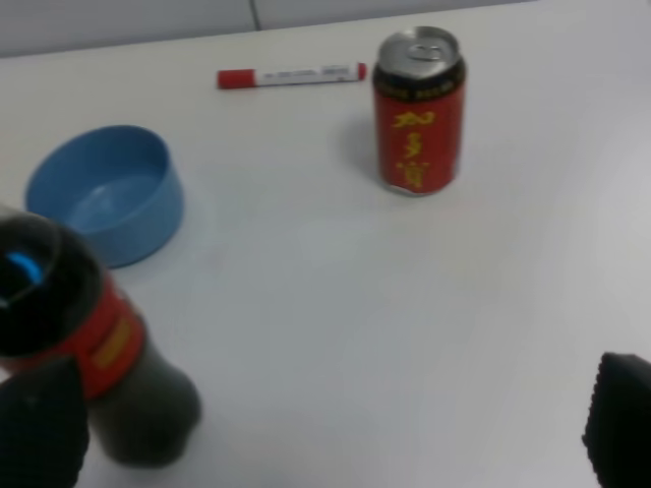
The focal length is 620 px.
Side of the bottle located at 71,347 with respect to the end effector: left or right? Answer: left
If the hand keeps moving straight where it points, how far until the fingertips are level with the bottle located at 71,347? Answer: 127 mm
